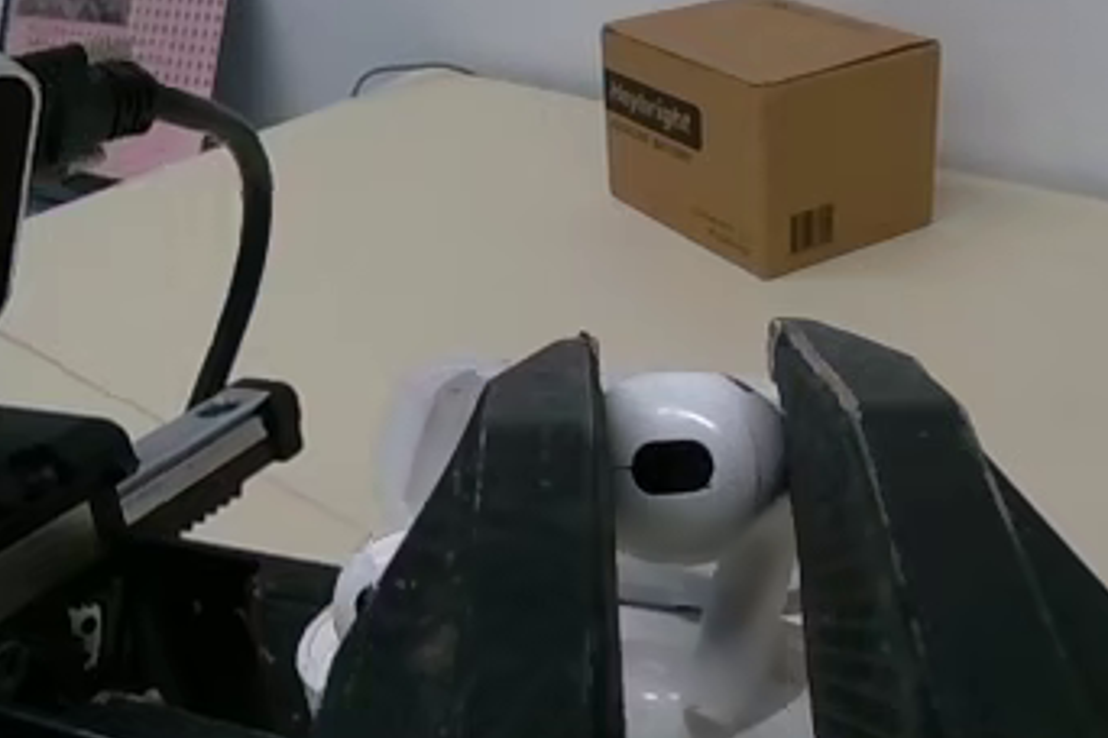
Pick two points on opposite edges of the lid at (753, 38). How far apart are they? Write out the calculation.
Real span ~ 13.9 cm
Edge pixels: (626, 38), (918, 38)
Span in pixels = 918 - 626 = 292 px
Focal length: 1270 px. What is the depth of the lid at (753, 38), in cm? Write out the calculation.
Depth = focal length * real span / span in pixels = 1270 * 13.9 / 292 = 60.5 cm
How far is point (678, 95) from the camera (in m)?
0.599
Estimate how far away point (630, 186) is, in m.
0.654
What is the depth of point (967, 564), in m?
0.067
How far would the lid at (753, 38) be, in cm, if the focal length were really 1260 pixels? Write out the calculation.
Depth = focal length * real span / span in pixels = 1260 * 13.9 / 292 = 60.0 cm
